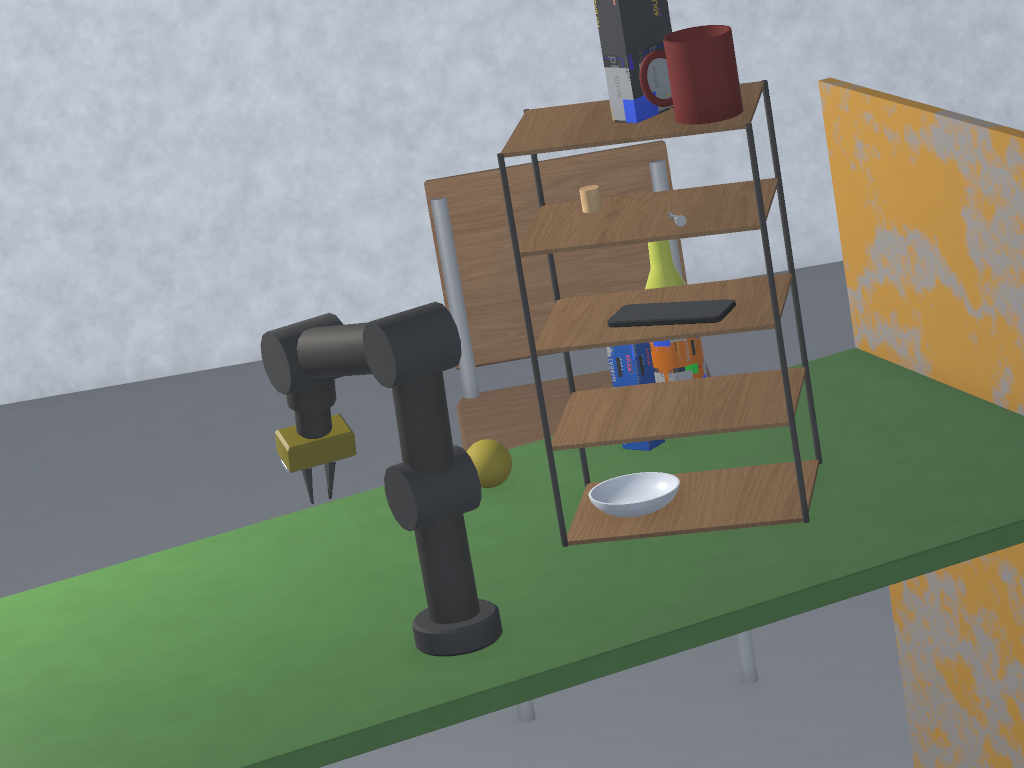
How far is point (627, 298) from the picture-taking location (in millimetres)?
4958

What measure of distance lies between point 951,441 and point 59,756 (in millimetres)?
1310

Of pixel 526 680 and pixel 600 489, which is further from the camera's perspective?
pixel 600 489

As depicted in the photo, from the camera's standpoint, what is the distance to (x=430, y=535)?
453.6cm

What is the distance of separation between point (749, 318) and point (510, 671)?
60.2 cm

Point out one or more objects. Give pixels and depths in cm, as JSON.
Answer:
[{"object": "ball", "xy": [491, 462], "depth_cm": 511.1}, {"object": "bowl", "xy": [635, 493], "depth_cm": 498.4}]

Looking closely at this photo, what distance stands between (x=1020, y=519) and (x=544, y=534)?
2.089 feet

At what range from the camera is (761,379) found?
16.287ft

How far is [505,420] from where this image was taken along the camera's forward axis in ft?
20.967

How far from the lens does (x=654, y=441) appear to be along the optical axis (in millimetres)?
5197

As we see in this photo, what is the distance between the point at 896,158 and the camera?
17.167 ft

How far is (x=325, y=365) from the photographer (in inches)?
182.77

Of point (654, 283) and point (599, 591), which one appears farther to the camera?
point (654, 283)

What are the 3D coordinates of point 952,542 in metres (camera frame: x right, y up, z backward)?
(0.545, -0.196, -4.660)

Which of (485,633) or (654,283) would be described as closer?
(485,633)

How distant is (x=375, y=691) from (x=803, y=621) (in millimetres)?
2167

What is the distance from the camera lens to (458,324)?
256.07 inches

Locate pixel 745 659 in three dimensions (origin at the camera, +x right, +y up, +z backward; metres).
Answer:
(0.391, -0.461, -6.304)
